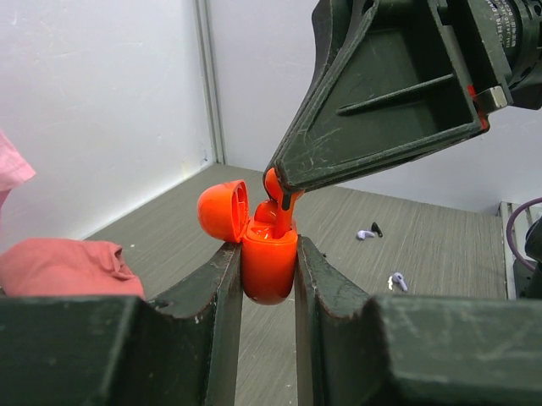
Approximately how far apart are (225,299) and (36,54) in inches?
25.60

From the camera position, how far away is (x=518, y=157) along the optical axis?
2.107ft

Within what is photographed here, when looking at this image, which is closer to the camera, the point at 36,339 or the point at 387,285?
the point at 36,339

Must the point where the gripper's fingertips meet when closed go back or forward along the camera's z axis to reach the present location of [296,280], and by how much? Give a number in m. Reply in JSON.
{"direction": "back", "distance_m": 0.033}

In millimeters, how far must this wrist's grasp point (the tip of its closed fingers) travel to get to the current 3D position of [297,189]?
36

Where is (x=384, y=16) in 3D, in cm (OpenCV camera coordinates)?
(4.7, -7.7, 13.5)

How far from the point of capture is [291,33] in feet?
2.407

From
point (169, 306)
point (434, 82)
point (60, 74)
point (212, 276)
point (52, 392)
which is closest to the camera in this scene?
point (52, 392)

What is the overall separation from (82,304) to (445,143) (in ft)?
0.443

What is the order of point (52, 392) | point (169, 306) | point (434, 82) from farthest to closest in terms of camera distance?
point (434, 82), point (169, 306), point (52, 392)

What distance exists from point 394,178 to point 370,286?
361 millimetres

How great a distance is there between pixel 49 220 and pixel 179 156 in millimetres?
343

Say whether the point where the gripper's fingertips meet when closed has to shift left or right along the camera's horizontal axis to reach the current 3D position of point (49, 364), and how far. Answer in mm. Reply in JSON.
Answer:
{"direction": "left", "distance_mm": 18}

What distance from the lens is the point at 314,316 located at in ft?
0.238

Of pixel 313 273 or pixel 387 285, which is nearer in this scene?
pixel 313 273

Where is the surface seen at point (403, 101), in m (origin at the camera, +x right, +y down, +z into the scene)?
(0.053, -0.042, 0.133)

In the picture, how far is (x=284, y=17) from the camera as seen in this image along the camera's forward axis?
0.725m

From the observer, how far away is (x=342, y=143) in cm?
12.7

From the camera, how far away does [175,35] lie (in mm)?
774

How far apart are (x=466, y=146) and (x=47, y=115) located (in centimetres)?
80.0

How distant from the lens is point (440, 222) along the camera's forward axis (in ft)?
2.094

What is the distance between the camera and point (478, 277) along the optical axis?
0.503m

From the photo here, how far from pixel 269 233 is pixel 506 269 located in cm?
53.7

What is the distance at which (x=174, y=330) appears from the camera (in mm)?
45

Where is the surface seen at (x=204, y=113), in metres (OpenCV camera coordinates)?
(-0.184, -0.250, 0.914)

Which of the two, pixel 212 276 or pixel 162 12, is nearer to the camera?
pixel 212 276

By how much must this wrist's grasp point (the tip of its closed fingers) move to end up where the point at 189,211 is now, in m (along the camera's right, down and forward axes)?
(-0.176, -0.002, 0.573)
